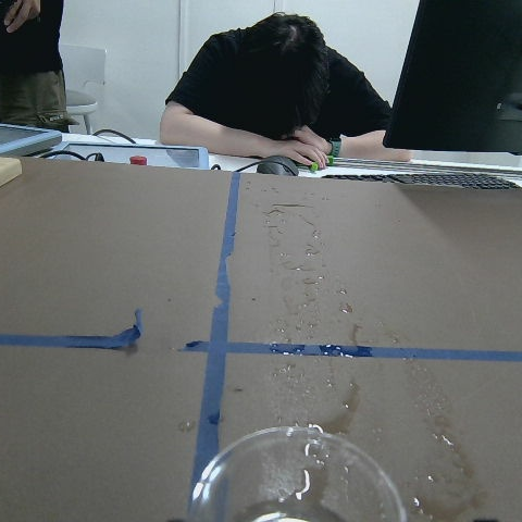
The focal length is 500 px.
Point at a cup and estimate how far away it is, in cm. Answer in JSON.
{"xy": [281, 473], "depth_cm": 20.4}
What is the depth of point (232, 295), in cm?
34.2
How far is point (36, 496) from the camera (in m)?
0.18
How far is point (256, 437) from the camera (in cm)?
22.2
